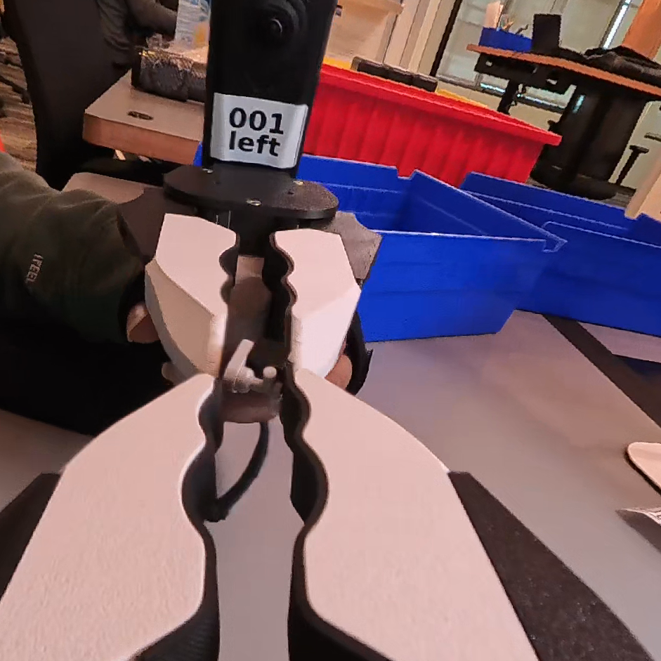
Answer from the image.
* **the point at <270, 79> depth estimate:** 0.241 metres
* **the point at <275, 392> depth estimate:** 0.141 metres
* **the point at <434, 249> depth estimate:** 0.473 metres
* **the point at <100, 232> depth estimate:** 0.325 metres
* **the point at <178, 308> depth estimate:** 0.160 metres
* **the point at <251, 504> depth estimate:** 0.285 metres
